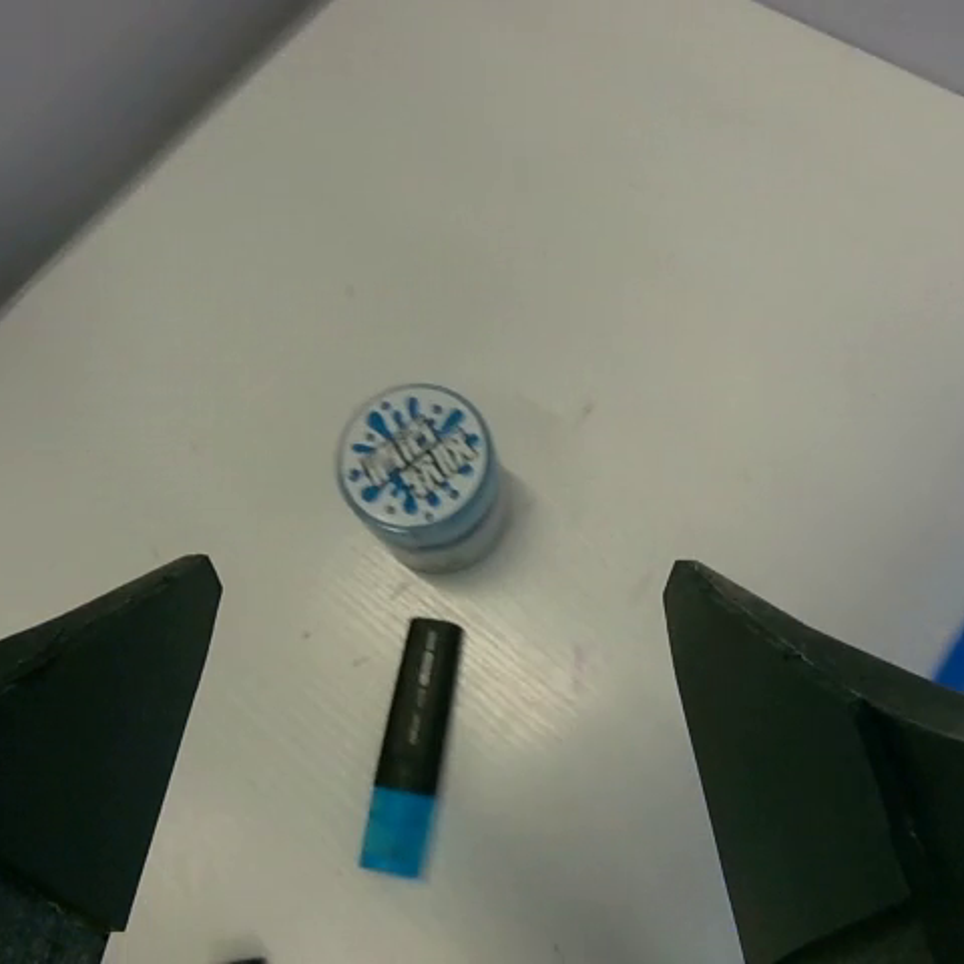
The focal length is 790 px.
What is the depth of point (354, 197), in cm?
43.9
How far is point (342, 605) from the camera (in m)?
0.366
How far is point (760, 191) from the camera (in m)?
0.409
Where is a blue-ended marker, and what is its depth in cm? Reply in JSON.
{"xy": [406, 778], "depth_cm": 32.4}
